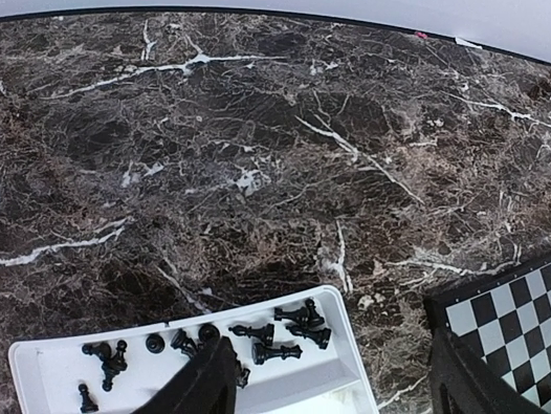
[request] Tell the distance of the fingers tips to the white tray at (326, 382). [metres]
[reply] 0.218 m
